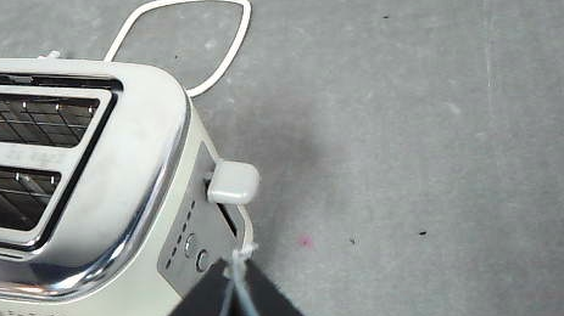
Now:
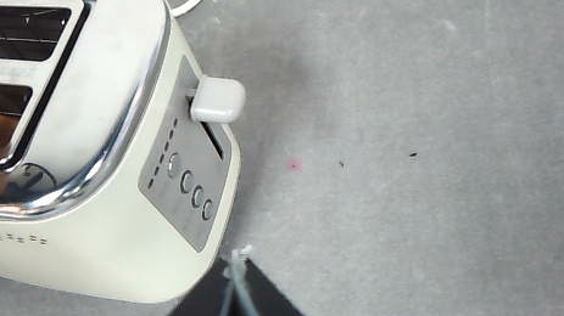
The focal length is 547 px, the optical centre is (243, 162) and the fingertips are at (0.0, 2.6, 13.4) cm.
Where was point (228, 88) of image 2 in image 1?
[243, 171]
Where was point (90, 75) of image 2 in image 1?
[115, 162]
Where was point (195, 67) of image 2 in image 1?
[212, 151]
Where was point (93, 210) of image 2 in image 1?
[113, 291]
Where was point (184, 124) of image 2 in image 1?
[201, 206]
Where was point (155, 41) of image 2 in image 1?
[176, 130]
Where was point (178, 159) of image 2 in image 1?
[195, 239]
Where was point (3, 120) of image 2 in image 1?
[31, 203]
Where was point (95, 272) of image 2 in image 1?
out of view
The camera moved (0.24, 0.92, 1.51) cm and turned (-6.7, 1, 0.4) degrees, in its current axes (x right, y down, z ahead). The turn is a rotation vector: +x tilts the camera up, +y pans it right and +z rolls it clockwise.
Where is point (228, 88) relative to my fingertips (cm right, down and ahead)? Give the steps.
Same point in image 1: (243, 171)
Lens distortion: small
Corrected for the turn = (243, 171) rotated by (6.7, -1, -0.4) degrees = (233, 107)
Shift in y = 107 - 88 = 19 px
Pixels from centre = 107 - 162 = -55 px
Depth = (focal length * move down - pixels from centre * move ahead) / shift = (547 * 0.92 - (-55) * 1.51) / 19 = (503.24 - (-83.05)) / 19 = 586.29 / 19 = 30.9 cm
Right of the camera = (x - centre x) * depth / focal length = (228 - 243) * 30.9 / 547 = -0.8 cm
Down from the camera = (y - centre y) * depth / focal length = (88 - 162) * 30.9 / 547 = -4.2 cm
From the fingertips = (right, down, depth) - fingertips = (-0.8, -4.2, 30.9) - (0.0, 2.6, 13.4) = (-0.8, -6.8, 17.5) cm
Would closing now pinch that exact spot? no
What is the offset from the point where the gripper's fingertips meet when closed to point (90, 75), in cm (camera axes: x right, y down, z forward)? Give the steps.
Same point in image 1: (115, 162)
Lens distortion: small, but there's too little parallax to triangulate reliably
Depth ~ 27.1 cm
Right of the camera = (x - centre x) * depth / focal length = (90 - 243) * 27.1 / 547 = -7.6 cm
Down from the camera = (y - centre y) * depth / focal length = (75 - 162) * 27.1 / 547 = -4.3 cm
From the fingertips = (right, down, depth) - fingertips = (-7.6, -4.3, 27.1) - (0.0, 2.6, 13.4) = (-7.6, -6.9, 13.7) cm
Would closing now pinch that exact spot? no
